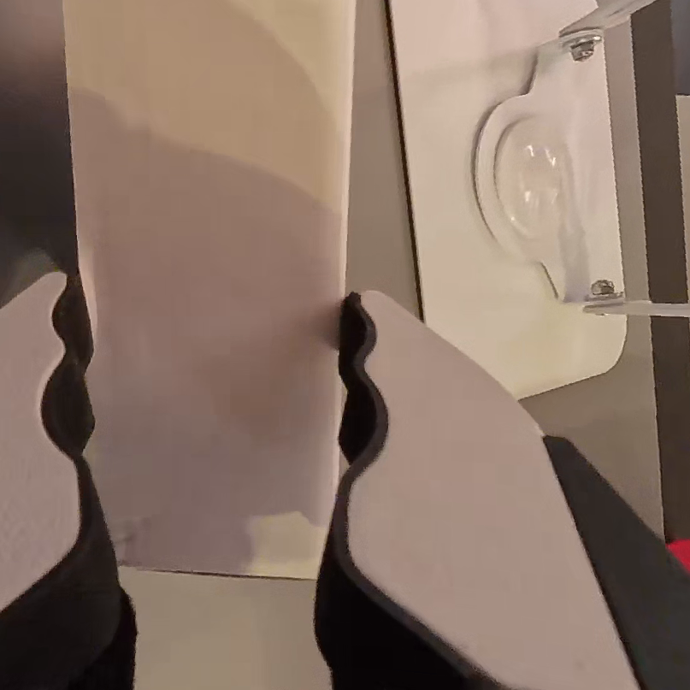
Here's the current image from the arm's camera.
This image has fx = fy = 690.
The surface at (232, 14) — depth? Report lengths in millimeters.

Close to 118 mm.

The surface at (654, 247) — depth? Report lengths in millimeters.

Close to 481 mm.

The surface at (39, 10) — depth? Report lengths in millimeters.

Close to 220 mm.

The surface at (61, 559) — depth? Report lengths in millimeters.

Close to 68 mm.

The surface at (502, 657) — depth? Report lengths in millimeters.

Close to 68 mm.

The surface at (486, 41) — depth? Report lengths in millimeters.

Close to 368 mm.

